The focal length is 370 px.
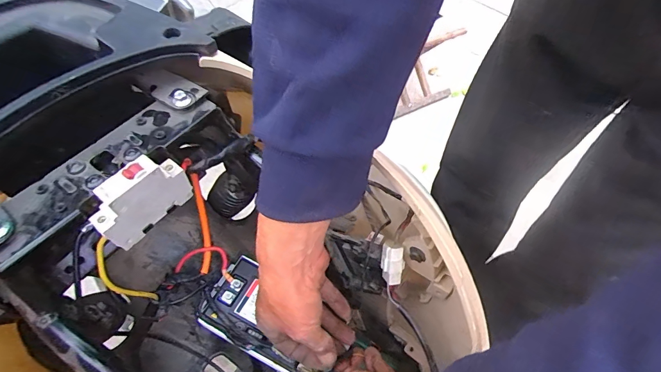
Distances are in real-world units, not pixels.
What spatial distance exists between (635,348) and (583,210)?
0.350m

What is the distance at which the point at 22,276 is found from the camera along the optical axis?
0.858 ft

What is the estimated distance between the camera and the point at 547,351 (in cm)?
17.1

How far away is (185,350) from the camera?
1.539ft

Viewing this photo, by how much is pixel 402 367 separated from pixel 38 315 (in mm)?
408

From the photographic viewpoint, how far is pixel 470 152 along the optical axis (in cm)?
55.1

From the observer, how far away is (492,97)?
51.4 cm

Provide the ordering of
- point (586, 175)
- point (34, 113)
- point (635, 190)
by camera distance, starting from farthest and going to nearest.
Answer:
point (586, 175) → point (635, 190) → point (34, 113)

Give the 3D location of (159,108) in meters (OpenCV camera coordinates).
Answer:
(-0.153, -0.070, 0.328)

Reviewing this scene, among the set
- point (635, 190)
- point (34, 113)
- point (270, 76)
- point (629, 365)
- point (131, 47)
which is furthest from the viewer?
point (635, 190)

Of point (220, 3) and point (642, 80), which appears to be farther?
point (220, 3)

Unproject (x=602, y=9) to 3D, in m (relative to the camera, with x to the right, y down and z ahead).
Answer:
(0.262, -0.170, 0.354)

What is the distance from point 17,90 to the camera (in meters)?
0.340

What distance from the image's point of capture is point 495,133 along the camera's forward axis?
1.681 feet

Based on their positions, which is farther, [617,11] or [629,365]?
[617,11]

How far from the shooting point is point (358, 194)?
288 mm

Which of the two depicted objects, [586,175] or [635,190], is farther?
[586,175]

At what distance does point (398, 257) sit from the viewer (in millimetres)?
375

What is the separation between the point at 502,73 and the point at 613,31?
0.483 feet

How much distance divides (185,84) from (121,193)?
0.397 feet

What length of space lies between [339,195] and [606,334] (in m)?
0.171

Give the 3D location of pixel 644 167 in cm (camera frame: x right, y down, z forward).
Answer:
(31.8, -1.9, 37.3)

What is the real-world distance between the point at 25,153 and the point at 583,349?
37.9cm
